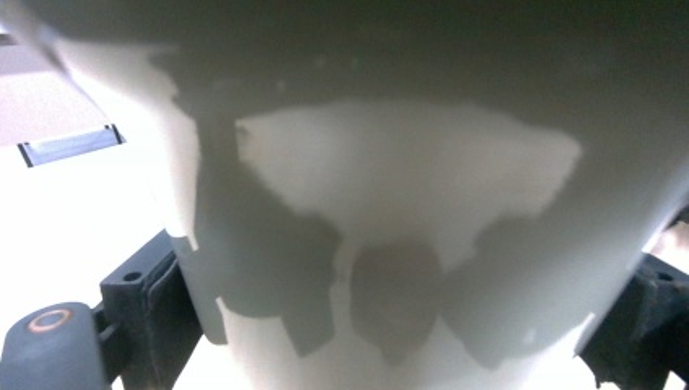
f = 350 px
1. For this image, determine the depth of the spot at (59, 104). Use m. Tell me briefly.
1.35 metres from the camera.
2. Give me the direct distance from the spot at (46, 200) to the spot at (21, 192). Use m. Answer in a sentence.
My estimate is 0.04 metres.
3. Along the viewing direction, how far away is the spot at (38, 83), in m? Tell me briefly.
1.28 metres or so.
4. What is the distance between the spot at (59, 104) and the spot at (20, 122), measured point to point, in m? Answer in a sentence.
It comes to 0.14 metres.
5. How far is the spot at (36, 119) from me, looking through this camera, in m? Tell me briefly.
About 1.32 metres from the camera.
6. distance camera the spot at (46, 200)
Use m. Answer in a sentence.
It's roughly 0.34 metres from the lens.
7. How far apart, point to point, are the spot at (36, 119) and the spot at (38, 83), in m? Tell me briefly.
approx 0.14 metres
